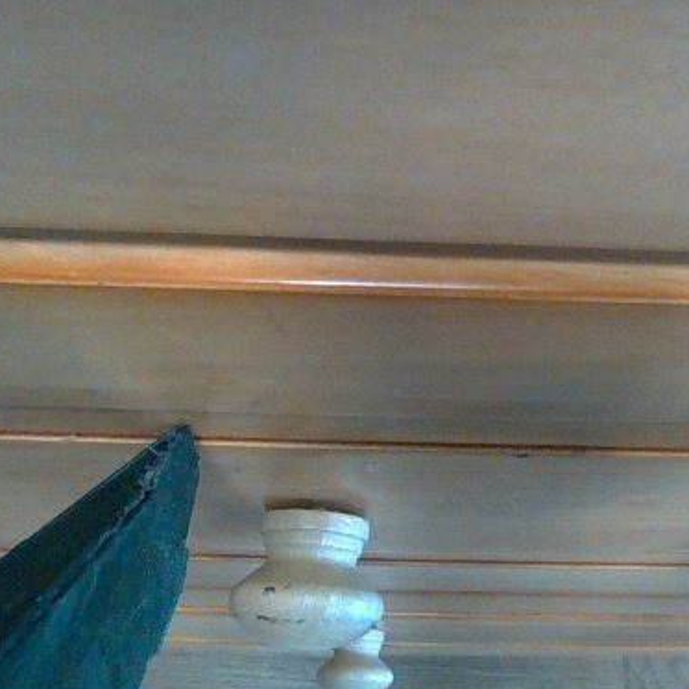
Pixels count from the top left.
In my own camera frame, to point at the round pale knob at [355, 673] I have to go down.
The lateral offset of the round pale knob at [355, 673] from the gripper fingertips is 31 millimetres to the left.
